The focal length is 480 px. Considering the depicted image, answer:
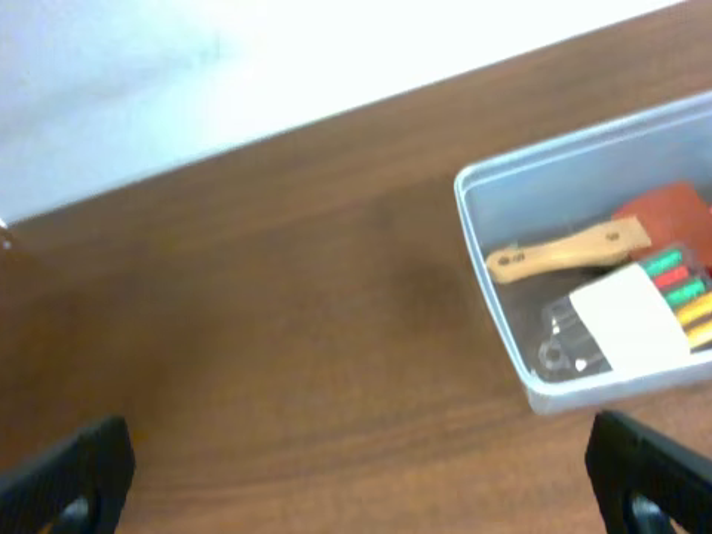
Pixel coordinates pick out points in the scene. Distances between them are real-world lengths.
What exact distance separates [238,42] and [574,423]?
19.40 inches

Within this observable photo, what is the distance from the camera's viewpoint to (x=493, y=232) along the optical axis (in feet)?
1.433

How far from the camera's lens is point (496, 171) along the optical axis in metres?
0.377

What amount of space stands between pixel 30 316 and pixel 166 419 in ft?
0.856

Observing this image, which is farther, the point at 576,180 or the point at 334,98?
the point at 334,98

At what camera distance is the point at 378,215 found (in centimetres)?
50.5

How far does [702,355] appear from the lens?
0.996 ft

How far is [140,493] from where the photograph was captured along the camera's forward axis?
16.68 inches

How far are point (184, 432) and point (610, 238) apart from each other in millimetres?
409

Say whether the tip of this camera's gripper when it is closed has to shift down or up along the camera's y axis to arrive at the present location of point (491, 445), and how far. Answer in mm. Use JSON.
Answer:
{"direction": "down", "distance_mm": 101}

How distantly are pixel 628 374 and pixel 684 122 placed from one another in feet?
0.653

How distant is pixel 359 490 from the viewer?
1.221 ft

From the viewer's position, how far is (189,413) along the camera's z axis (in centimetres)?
45.0

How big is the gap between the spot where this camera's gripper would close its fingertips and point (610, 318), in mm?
312

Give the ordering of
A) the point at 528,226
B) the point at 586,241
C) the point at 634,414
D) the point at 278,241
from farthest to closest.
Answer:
the point at 278,241, the point at 528,226, the point at 586,241, the point at 634,414

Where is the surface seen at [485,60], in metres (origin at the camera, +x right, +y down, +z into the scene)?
(0.157, -0.249, 0.576)

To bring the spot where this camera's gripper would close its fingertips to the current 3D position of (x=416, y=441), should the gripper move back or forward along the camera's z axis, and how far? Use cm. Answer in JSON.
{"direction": "forward", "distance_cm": 28.4}

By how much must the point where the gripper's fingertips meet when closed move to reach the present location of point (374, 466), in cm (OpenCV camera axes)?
(1.4, 12.3, 28.3)

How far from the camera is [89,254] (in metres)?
0.607

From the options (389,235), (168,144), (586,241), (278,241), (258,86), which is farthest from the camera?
(168,144)

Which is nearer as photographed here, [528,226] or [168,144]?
[528,226]

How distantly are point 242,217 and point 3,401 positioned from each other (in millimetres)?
325

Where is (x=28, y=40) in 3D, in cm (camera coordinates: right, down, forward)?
(-33.5, -23.2, 49.5)

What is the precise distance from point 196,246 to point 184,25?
23.5cm

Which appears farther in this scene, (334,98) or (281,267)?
(334,98)

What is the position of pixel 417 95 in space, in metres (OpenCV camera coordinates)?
(0.075, -0.208, 0.583)

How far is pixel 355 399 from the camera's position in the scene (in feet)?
1.347
